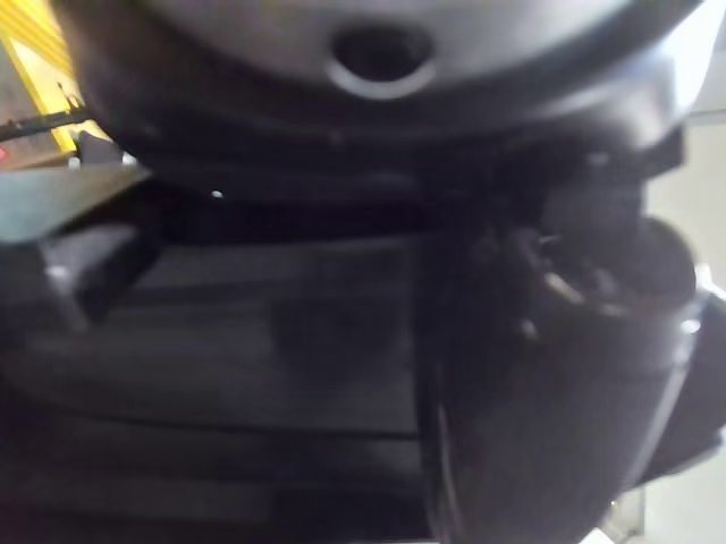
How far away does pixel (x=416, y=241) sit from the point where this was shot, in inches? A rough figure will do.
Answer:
About 3 in.
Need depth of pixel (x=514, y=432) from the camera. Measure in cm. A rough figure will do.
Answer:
About 6 cm.
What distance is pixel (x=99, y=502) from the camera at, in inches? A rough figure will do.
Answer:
About 4 in.
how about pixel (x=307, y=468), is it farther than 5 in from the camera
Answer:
No.
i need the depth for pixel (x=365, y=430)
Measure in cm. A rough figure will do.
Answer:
About 9 cm.
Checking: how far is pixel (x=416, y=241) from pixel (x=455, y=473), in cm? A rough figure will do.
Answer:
About 5 cm.
